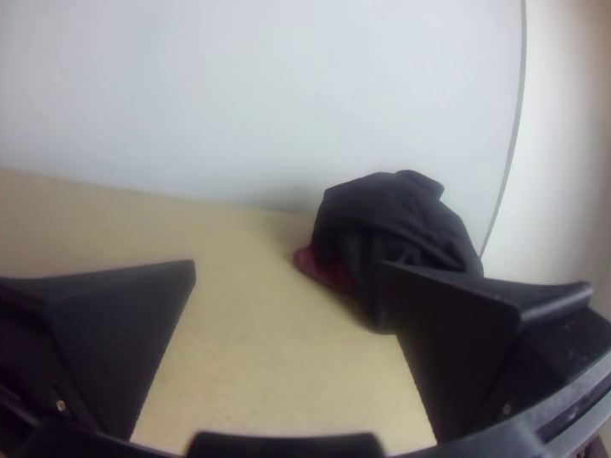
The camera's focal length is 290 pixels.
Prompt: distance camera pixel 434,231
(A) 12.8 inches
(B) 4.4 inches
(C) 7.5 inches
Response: A

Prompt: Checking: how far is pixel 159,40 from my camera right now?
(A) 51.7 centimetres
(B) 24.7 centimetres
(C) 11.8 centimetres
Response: A

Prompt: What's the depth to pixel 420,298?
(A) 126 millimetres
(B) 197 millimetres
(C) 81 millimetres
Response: C

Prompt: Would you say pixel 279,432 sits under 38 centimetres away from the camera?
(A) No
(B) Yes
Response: B

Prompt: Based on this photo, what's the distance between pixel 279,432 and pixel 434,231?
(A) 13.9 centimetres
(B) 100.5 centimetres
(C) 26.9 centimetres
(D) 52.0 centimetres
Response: C

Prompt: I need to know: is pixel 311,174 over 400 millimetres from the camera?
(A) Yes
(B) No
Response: A

